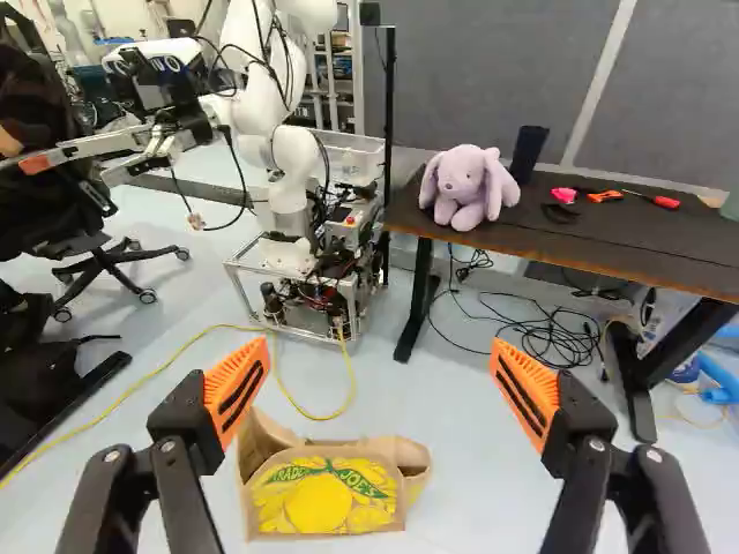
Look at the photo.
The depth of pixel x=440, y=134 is 1169 mm.
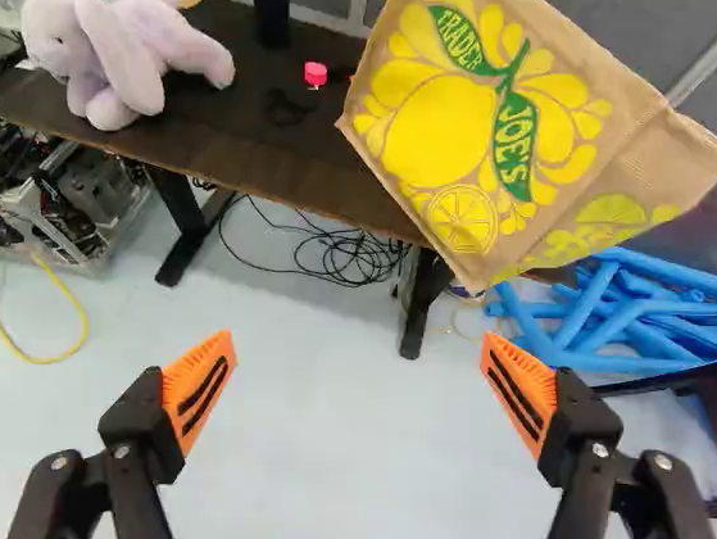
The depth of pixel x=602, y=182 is 312 mm.
